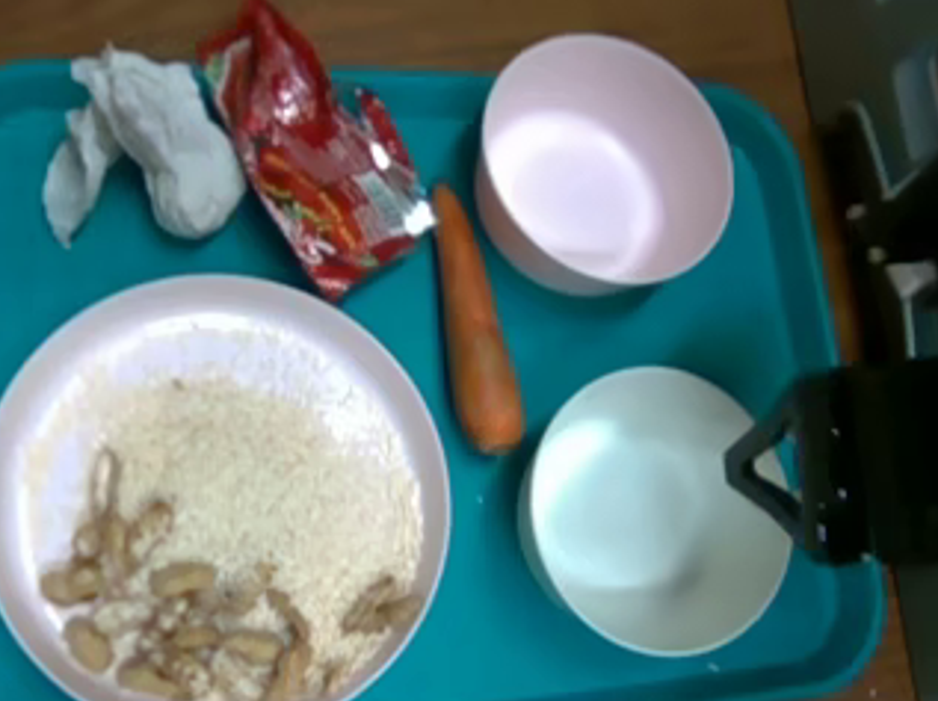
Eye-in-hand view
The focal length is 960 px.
Quick question, how long is the red wrapper? Report lengths in cm.
=> 12.0 cm
In three-dimensional space, how far apart are the white plate seen at <158, 335> and the red wrapper seen at <324, 155>? Report lengths in cm.
=> 11.1 cm
